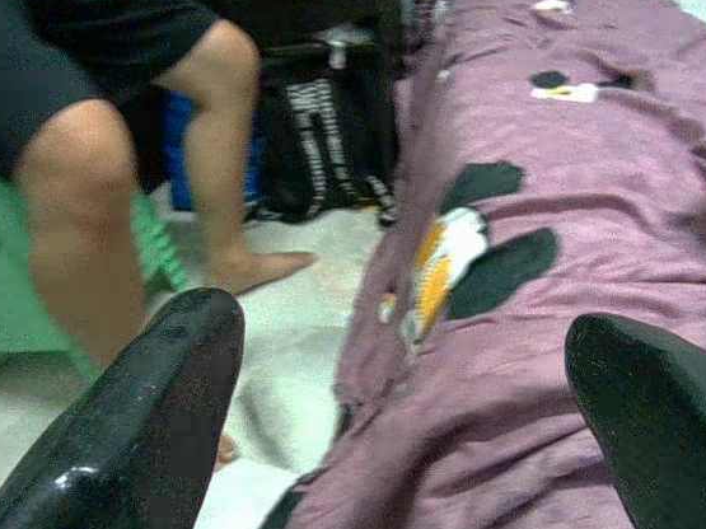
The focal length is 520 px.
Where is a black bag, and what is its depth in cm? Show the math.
Position in the image: (321, 140)
Edges: (326, 209), (331, 75)
Apparent span = √((331 − 326)² + (209 − 75)²) = 134 px
Physical span ≈ 31.2 cm
Depth = focal length × physical span ÷ apparent span = 520 × 31.2 ÷ 134 = 121.1 cm
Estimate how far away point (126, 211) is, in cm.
59.5
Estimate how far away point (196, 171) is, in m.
0.901
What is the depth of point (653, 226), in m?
0.391
